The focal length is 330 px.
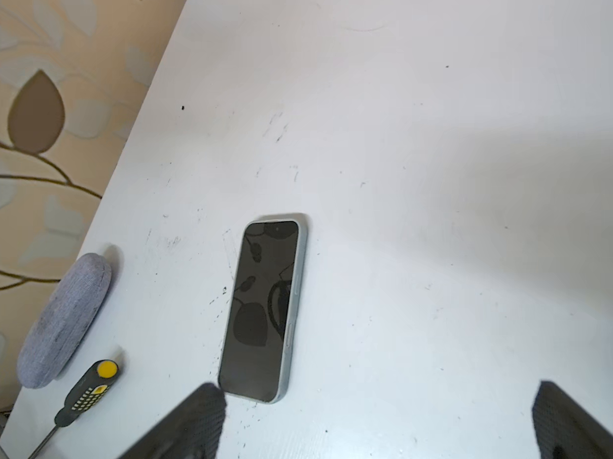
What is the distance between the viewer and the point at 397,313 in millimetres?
250

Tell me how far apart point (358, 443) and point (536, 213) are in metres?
0.201

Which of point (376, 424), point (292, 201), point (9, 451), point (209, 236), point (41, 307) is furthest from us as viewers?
point (41, 307)

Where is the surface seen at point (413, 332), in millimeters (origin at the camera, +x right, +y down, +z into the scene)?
(80, 72, 239)

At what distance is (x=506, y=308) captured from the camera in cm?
20.4

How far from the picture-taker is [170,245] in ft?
1.438

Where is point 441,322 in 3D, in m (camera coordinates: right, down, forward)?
(0.098, 0.063, 0.228)

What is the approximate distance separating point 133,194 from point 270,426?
365 millimetres

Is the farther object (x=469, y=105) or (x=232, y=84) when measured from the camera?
(x=232, y=84)

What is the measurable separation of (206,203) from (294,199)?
0.128 metres

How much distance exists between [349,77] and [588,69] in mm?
215

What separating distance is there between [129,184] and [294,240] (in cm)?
32.7

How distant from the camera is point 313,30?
39.5 centimetres

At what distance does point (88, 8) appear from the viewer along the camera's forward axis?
57.8cm

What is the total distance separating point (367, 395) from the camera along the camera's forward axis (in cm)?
24.8

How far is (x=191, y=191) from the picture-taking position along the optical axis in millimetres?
446

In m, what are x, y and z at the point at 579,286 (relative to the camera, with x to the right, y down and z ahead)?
(0.172, 0.035, 0.181)

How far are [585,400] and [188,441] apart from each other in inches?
8.27

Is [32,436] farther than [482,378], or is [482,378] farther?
[32,436]

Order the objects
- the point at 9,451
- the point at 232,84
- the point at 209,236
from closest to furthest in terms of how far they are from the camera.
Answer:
1. the point at 209,236
2. the point at 232,84
3. the point at 9,451

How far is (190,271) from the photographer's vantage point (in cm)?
40.5

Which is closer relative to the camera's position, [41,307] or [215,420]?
[215,420]

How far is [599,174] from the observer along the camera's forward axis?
0.187m
